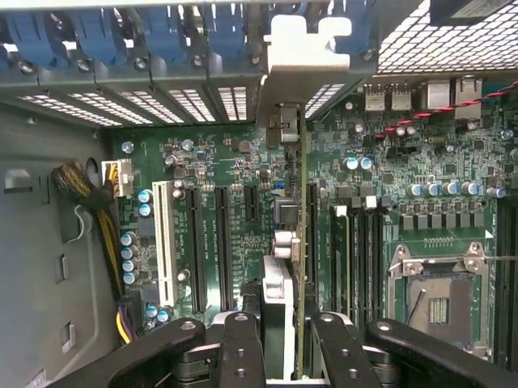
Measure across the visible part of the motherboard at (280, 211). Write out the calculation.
Real size ≈ 27.5 cm
Endpoints: (120, 199), (496, 229)
Apparent size = √((496 − 120)² + (229 − 199)²) = 377 px
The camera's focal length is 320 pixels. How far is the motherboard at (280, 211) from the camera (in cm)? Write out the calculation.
Distance from the camera = focal length × real size ÷ apparent size = 320 × 27.5 ÷ 377 = 23.3 cm
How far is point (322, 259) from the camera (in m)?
0.232
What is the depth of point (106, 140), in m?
0.223
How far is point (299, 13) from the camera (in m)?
0.104
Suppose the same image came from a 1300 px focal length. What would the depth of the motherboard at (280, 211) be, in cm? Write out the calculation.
Distance from the camera = focal length × real size ÷ apparent size = 1300 × 27.5 ÷ 377 = 94.8 cm
